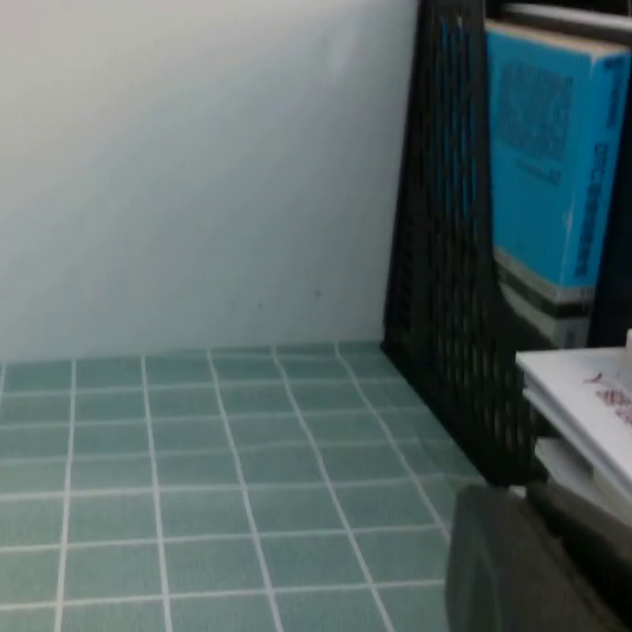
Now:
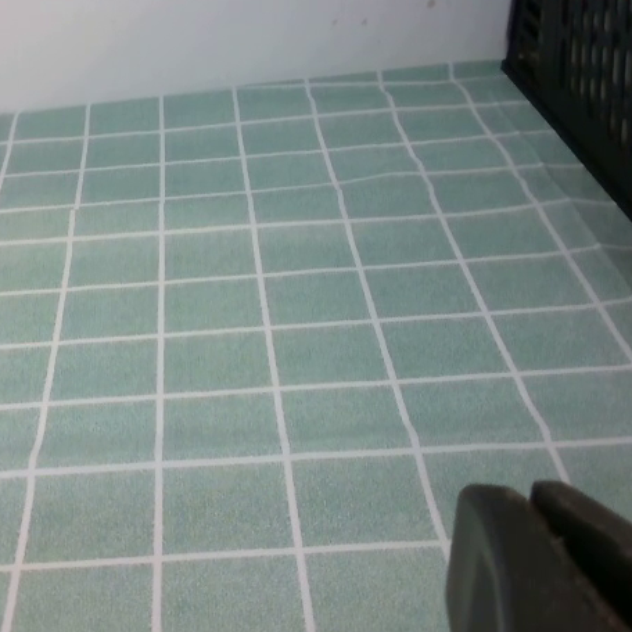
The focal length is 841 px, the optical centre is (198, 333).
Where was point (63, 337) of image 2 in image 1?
out of view
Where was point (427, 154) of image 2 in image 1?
[316, 425]
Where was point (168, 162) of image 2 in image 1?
[77, 423]
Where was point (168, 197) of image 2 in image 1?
[75, 458]
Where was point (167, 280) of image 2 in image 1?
[69, 543]
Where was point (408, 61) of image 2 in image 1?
[299, 338]
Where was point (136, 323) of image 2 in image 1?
[35, 590]
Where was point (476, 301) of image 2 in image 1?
[362, 572]
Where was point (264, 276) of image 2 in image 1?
[164, 541]
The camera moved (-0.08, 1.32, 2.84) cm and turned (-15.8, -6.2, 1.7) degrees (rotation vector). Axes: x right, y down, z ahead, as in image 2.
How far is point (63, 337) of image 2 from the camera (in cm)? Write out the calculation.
Match in image 1: out of view, so can't triangulate
Estimated depth ≈ 39.8 cm
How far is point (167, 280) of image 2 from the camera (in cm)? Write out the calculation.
Match in image 1: (69, 543)
Lens distortion: small
Without the rotation = (69, 543) rotated by (15.8, 6.2, -1.7) degrees = (167, 308)
Parallax in y = 308 - 280 = 28 px
Pixels from centre = 308 - 333 = -25 px
Depth = (focal length × move down - pixels from centre × move ahead) / parallax = (841 × 1.32 - (-25) × 2.84) / 28 = (1110.12 - (-71)) / 28 = 1181.12 / 28 = 42.2 cm
